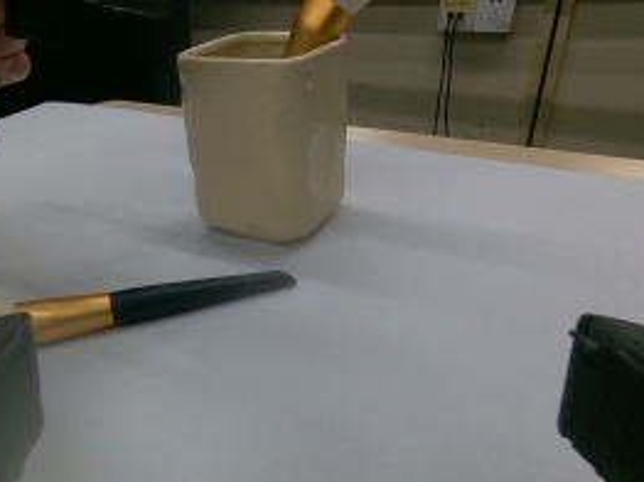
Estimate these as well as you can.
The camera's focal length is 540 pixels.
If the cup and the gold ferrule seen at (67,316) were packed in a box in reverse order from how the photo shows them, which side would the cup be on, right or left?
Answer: left
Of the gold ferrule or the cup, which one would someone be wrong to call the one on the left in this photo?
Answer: the cup
